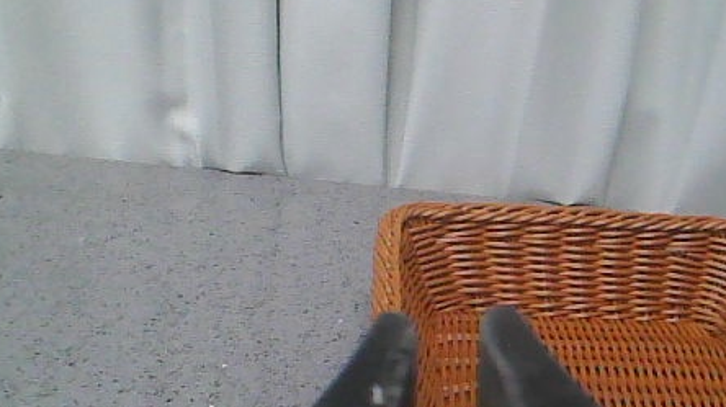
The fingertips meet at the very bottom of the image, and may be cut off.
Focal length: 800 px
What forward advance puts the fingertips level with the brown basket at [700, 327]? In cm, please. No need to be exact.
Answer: 32 cm
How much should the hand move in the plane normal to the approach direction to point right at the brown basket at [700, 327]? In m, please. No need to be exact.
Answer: 0.16 m to the right, 0.18 m down
